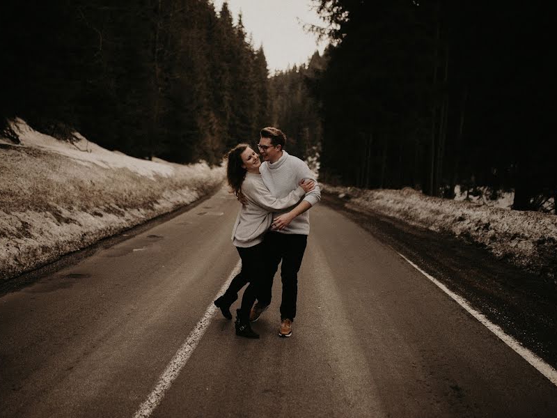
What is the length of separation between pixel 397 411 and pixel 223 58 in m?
59.9

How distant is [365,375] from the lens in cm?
314

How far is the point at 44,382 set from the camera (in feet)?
9.32

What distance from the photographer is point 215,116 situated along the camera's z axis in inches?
1886

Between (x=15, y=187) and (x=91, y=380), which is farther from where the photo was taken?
(x=15, y=187)

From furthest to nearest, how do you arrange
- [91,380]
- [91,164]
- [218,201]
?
[218,201], [91,164], [91,380]

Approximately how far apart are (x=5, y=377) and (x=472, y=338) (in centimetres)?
463

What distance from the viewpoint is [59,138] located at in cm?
1617

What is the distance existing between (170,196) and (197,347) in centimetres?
1332

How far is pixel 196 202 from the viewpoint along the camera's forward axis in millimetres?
17755

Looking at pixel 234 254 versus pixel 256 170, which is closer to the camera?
pixel 256 170

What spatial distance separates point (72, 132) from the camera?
54.2 feet

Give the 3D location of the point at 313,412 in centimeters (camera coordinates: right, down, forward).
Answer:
(27, 156, 261)

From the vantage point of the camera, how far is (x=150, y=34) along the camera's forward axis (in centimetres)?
2589

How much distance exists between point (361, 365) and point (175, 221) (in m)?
9.19

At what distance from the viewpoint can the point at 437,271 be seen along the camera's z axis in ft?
21.3

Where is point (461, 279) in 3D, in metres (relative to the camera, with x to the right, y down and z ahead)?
(3.19, 1.23, 6.02)

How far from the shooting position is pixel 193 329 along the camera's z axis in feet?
12.9

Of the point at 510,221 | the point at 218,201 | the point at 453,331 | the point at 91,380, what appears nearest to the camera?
the point at 91,380

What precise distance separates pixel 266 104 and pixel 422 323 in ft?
251

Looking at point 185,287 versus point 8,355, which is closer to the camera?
point 8,355

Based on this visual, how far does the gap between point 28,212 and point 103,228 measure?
1.89 metres

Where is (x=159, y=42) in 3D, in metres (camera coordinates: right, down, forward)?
(-9.56, -13.28, 27.07)
